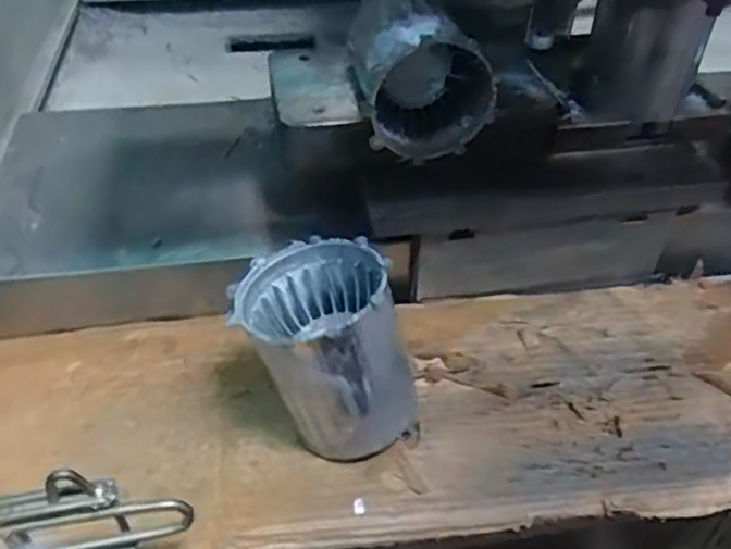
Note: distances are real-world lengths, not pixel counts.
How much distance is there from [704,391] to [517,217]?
0.184 m

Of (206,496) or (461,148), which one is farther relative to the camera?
(461,148)

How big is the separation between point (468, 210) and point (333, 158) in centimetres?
11.1

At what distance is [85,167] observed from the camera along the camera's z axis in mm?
599

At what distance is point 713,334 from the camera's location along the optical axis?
1.777 feet

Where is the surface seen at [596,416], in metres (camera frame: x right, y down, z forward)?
(0.161, 0.099, 0.484)

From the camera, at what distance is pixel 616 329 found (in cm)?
55.1

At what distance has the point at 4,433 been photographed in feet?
1.610

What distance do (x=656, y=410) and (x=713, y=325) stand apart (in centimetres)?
10.7

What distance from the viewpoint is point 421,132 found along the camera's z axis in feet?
1.815

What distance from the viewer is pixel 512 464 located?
0.458 meters

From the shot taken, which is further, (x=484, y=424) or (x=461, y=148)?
(x=461, y=148)

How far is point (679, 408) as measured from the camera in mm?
490

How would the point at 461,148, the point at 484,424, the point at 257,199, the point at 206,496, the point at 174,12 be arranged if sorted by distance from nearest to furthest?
the point at 206,496, the point at 484,424, the point at 461,148, the point at 257,199, the point at 174,12

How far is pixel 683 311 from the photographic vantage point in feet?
1.848

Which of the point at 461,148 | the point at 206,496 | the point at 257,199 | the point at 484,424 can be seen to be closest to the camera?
the point at 206,496

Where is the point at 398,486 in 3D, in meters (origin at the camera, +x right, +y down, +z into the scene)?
(0.021, 0.134, 0.440)

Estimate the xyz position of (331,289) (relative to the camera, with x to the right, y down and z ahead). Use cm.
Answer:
(-2.3, 1.0, 46.7)

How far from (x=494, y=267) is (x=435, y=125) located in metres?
0.125

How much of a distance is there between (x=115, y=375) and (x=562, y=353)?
0.336m

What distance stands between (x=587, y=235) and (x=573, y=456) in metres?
0.186

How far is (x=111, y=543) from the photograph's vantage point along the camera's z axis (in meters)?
0.370

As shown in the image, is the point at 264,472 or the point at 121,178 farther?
the point at 121,178
